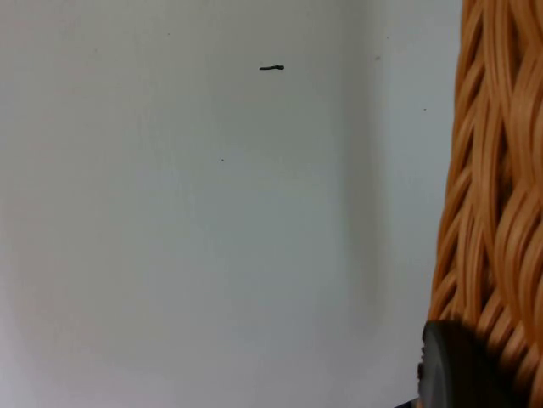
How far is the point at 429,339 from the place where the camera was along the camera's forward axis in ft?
0.421

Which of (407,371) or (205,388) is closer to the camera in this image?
(205,388)

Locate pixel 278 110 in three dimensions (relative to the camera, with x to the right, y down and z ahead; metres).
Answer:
(0.002, -0.057, 0.290)

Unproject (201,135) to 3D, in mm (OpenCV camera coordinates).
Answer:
(-39, -41, 276)

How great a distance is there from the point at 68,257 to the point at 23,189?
0.039m

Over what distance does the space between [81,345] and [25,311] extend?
0.033 meters

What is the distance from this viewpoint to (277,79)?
286 millimetres

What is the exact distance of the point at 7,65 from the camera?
0.776ft

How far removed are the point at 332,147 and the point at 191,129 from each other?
0.278 feet

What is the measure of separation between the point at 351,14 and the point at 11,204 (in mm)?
205

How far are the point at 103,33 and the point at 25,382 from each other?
177 mm

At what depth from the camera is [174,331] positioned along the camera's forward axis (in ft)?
0.955

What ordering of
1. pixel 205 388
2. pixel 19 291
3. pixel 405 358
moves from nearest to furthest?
pixel 19 291
pixel 205 388
pixel 405 358

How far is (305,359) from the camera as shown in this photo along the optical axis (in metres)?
0.328

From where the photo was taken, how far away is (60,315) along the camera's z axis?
266mm

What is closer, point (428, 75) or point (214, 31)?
point (214, 31)

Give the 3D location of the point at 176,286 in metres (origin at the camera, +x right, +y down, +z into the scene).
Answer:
(-0.054, 0.040, 0.287)

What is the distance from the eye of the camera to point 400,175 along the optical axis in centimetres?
32.9

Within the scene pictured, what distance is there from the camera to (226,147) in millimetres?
282

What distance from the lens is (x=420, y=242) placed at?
34.5 centimetres

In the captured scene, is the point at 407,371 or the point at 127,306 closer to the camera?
the point at 127,306

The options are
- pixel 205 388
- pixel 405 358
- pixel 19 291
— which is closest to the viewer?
pixel 19 291

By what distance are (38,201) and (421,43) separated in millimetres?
233
